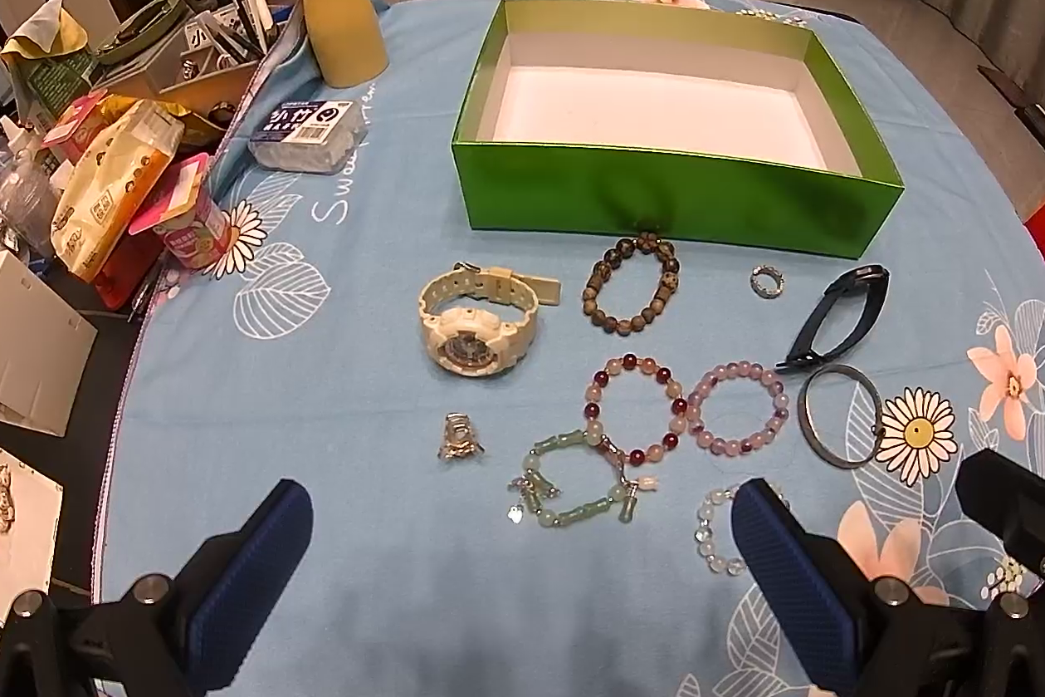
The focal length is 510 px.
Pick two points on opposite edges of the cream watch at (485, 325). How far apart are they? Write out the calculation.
Real size ≈ 6.3 cm
Opposite edges: (479, 375), (493, 267)
Apparent size = √((493 − 479)² + (375 − 267)²) = 109 px
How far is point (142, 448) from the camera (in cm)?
26.7
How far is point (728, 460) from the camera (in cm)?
24.6
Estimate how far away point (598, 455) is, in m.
0.254
